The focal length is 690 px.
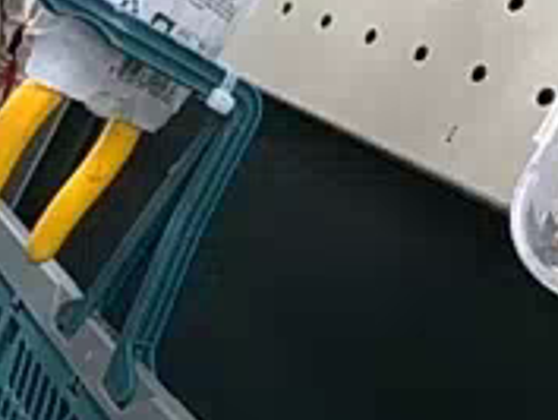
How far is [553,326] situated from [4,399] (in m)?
0.225

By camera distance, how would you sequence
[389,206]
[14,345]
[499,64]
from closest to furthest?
1. [499,64]
2. [389,206]
3. [14,345]

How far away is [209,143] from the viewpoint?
9.53 inches

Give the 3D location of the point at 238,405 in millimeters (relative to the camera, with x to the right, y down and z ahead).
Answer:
(-16, 81, 288)

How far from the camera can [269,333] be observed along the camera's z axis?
28.8 cm

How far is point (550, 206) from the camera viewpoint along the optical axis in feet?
0.368

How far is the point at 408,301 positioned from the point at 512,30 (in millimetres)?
106

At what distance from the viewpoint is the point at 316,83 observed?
0.297 metres

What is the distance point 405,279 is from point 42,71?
143 millimetres

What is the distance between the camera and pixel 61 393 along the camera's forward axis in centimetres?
27.8

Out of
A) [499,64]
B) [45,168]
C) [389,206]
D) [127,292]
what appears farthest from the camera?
[45,168]

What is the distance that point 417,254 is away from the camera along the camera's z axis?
252 millimetres

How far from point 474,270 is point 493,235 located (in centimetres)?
1.4

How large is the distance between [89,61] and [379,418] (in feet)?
0.514

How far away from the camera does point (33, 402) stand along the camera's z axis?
28.9 centimetres

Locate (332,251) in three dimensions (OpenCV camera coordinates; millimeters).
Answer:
(23, 17, 279)

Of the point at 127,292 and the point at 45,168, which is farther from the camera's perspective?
the point at 45,168

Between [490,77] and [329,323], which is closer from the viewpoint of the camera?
[490,77]

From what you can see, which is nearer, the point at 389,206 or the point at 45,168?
the point at 389,206

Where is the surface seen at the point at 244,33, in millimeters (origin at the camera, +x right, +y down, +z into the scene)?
(-16, -87, 339)

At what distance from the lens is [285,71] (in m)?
0.312

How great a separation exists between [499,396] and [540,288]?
0.123 ft

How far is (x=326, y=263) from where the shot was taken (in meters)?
0.278
